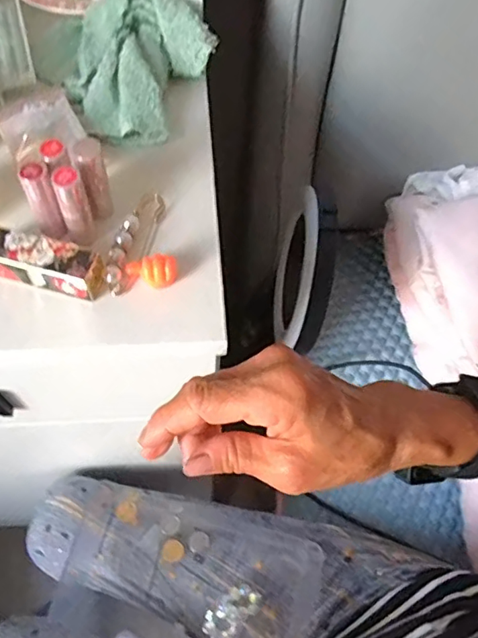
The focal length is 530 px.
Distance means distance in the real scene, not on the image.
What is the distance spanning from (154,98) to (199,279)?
0.14m

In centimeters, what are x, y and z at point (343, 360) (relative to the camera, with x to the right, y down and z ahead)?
(12.5, 5.2, 65.9)

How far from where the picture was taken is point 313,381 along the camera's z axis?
0.835 feet

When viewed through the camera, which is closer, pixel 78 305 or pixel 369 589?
pixel 78 305

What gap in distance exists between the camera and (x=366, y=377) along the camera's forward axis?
2.124 feet

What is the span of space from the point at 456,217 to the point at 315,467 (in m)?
0.37

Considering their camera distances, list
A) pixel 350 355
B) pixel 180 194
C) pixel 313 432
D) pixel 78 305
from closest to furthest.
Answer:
pixel 313 432
pixel 78 305
pixel 180 194
pixel 350 355

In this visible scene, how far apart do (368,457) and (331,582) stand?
27.6 cm

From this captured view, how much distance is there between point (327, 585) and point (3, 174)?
1.416ft

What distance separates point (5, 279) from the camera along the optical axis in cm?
32.3

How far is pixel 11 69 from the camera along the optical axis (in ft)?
1.25

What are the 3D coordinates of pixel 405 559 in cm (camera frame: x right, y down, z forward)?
(15.5, 22.6, 49.8)

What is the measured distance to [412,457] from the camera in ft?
0.90

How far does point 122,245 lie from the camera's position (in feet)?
1.08

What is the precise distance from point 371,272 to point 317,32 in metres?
0.32

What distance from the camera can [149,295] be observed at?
0.32 meters

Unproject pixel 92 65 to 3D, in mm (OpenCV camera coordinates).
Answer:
(-105, -179, 388)

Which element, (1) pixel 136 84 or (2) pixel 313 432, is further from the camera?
(1) pixel 136 84

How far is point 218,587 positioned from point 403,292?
0.38 meters

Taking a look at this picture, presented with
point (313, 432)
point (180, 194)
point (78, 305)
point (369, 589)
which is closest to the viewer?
point (313, 432)

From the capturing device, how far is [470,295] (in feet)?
1.72

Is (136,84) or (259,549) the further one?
(259,549)

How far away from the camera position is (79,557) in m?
0.50
